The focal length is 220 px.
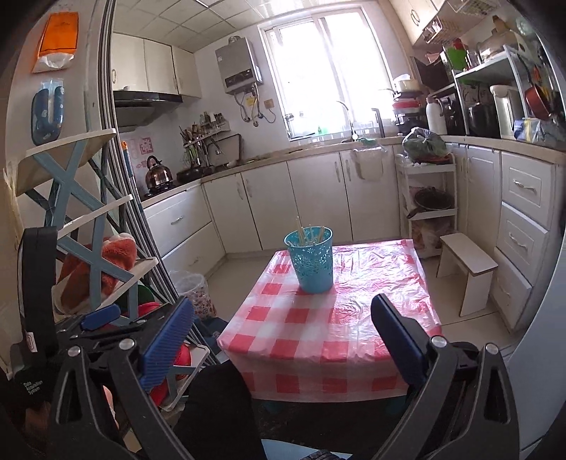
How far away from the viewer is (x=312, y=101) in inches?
68.23

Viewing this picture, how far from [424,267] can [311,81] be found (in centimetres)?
183.7

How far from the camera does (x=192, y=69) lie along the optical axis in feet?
5.476

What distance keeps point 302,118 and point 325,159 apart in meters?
0.744

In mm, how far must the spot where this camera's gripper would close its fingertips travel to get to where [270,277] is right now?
609

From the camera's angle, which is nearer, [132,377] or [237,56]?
[132,377]

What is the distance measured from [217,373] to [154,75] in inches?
82.77

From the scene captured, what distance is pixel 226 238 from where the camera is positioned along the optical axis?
1878mm

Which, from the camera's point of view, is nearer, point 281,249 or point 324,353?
point 324,353

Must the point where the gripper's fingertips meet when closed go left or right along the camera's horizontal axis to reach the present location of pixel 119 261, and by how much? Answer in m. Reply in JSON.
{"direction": "left", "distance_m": 0.352}

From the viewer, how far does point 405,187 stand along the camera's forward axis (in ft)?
3.767

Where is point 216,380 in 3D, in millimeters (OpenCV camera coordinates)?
(-162, 350, 428)

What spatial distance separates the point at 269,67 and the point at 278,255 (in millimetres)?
1864

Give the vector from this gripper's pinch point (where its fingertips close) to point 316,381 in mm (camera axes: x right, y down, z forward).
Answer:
(72, 284, 271)

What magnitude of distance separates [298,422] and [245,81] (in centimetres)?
234.1

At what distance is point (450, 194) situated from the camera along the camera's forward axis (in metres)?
1.097

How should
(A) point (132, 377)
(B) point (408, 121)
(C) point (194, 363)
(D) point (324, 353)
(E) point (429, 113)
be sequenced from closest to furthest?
(A) point (132, 377) → (D) point (324, 353) → (C) point (194, 363) → (E) point (429, 113) → (B) point (408, 121)

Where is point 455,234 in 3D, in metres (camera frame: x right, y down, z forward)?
(0.957, -0.012, 0.928)

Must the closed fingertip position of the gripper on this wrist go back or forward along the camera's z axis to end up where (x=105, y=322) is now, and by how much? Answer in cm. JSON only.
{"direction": "forward", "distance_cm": 3.9}

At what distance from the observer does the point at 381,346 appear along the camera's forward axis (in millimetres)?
364

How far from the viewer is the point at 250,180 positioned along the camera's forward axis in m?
1.590

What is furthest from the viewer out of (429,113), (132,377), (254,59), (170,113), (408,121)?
(170,113)

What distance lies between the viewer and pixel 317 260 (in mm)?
553

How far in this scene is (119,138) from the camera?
0.510m

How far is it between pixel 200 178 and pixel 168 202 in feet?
1.757

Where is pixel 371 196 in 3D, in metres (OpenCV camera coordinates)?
(0.608, -0.277, 1.400)

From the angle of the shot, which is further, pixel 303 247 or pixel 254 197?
pixel 254 197
